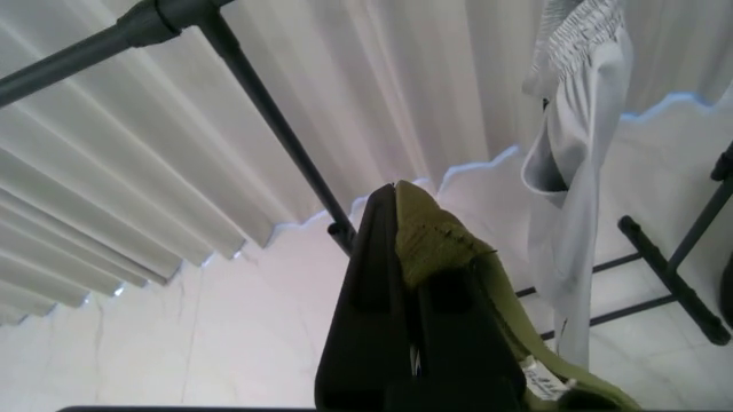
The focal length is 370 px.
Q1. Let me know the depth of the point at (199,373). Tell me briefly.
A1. Looks like 1.39 meters.

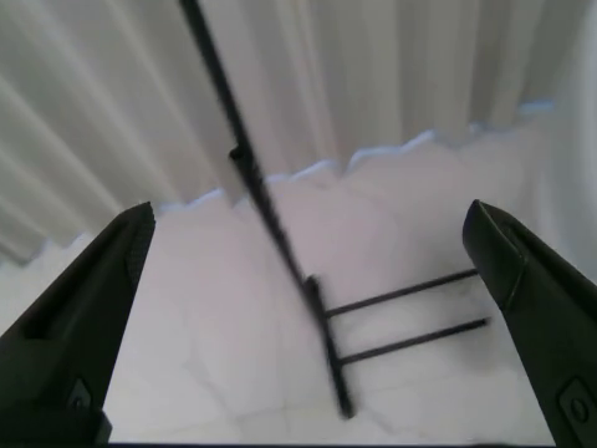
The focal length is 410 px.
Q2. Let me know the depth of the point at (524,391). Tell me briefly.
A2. Looks like 0.98 meters.

